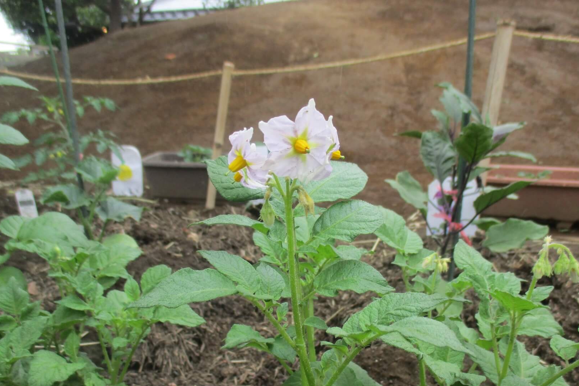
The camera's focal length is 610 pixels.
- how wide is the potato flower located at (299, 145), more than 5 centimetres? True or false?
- False
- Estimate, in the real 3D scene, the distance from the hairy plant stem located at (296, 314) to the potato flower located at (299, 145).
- About 8.7 centimetres
